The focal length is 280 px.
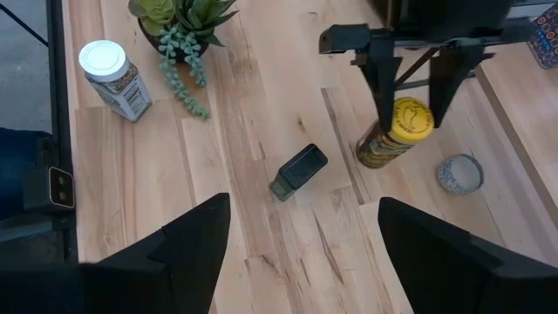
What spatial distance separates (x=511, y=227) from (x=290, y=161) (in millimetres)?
391

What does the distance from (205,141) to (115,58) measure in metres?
0.147

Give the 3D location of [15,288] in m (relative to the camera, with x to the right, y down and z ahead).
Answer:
(-0.033, 0.016, 0.035)

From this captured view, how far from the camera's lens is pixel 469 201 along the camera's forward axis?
0.447m

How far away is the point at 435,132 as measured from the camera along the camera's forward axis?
47.7cm

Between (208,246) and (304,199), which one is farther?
(304,199)

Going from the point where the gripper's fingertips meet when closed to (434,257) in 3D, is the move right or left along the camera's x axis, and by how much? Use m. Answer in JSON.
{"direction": "right", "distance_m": 0.031}

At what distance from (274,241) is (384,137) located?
191mm

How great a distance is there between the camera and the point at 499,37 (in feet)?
0.794

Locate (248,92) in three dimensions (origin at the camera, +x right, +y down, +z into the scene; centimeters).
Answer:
(-4.9, -10.1, 43.4)

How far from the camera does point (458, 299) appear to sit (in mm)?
67

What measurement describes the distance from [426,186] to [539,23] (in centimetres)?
25.0

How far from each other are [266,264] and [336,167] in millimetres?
171

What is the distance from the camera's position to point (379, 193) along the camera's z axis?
422mm

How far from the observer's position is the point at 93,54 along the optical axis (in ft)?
0.960

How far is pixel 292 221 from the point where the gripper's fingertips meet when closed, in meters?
0.284

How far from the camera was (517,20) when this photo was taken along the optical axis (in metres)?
0.242

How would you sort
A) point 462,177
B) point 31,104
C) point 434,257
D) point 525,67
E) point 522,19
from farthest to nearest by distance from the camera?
point 31,104 → point 462,177 → point 525,67 → point 522,19 → point 434,257

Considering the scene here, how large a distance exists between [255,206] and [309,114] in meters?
0.165

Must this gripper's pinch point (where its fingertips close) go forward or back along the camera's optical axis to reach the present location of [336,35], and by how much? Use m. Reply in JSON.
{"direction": "forward", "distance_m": 0.118}

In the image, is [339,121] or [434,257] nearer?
[434,257]

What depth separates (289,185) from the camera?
32.0 cm

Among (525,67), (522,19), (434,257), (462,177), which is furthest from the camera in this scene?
(462,177)

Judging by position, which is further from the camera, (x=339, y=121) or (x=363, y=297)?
(x=339, y=121)

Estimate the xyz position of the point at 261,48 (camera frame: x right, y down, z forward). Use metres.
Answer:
(-0.032, -0.182, 0.464)

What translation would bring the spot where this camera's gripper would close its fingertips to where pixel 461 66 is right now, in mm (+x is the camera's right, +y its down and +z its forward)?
(153, -102, 143)

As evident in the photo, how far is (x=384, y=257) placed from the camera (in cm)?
39.2
